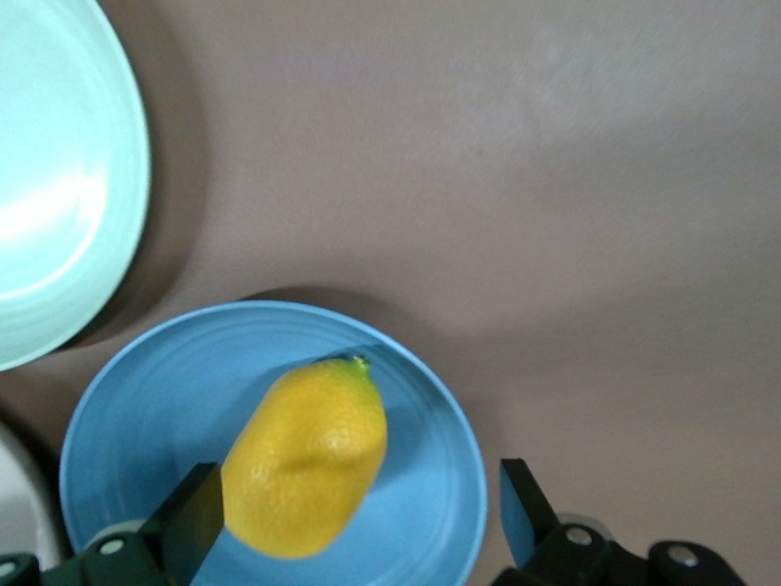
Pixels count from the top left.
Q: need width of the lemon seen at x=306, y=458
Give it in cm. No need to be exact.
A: Around 6 cm, I'd say.
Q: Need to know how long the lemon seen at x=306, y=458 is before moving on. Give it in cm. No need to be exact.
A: That's around 8 cm.
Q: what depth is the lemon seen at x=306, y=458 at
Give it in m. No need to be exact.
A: The depth is 0.18 m.
